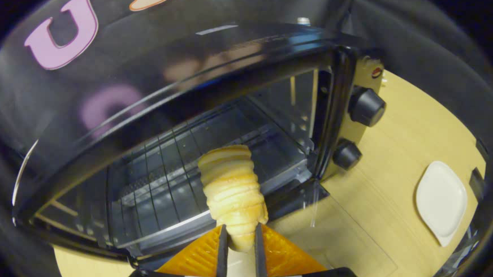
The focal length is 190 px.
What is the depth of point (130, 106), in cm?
6.7
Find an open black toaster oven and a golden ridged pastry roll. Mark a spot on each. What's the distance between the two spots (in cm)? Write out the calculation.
Open black toaster oven: pixel (194, 134), depth ≈ 29.1 cm
Golden ridged pastry roll: pixel (233, 191), depth ≈ 14.6 cm
Gap across the image ≈ 10.4 cm
Depth gap = 29.1 - 14.6 = 14.5 cm
Distance = √(gap across the image² + depth gap²) = √(10.4² + 14.5²) = 17.8 cm
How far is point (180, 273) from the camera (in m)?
0.07
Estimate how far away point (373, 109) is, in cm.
11.4
